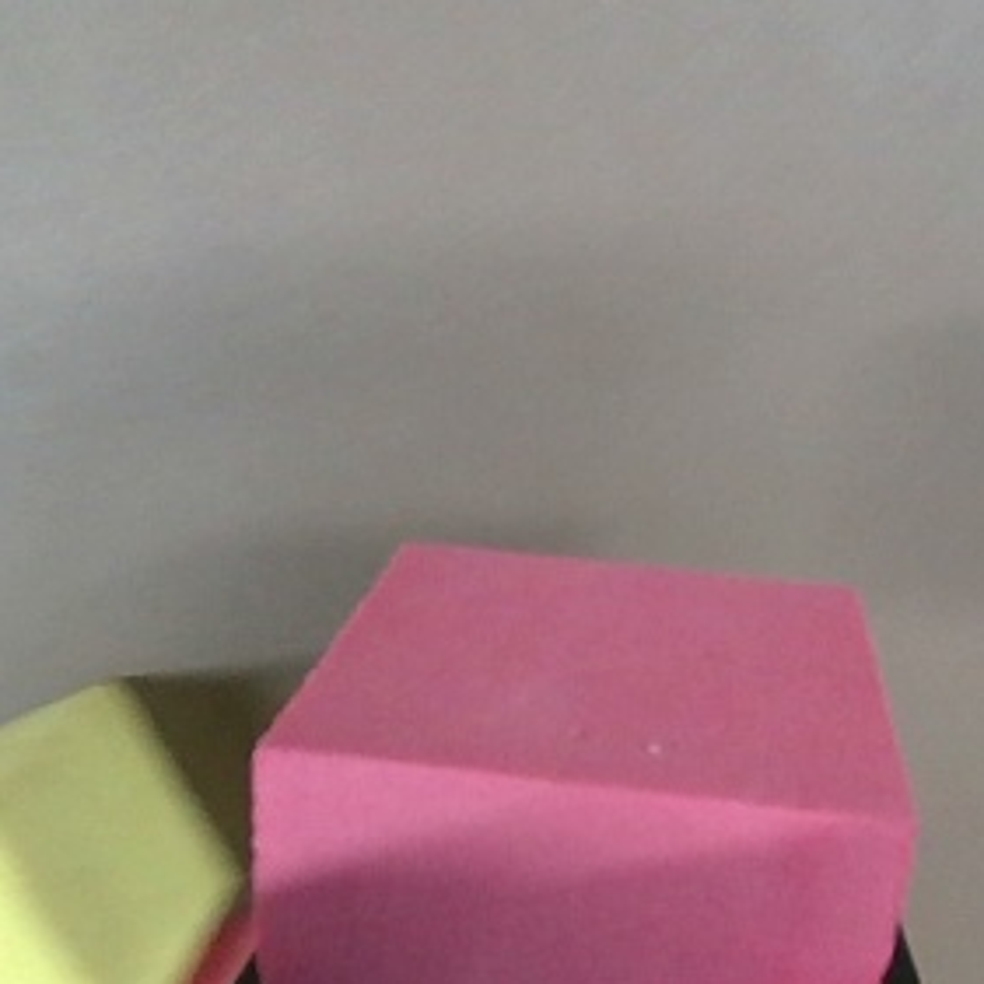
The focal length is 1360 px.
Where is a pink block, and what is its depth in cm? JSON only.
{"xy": [586, 831], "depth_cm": 12.0}
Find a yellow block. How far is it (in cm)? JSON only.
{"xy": [12, 915], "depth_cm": 25.3}
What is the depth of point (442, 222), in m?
0.283
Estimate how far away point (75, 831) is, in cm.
27.9
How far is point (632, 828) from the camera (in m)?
0.120
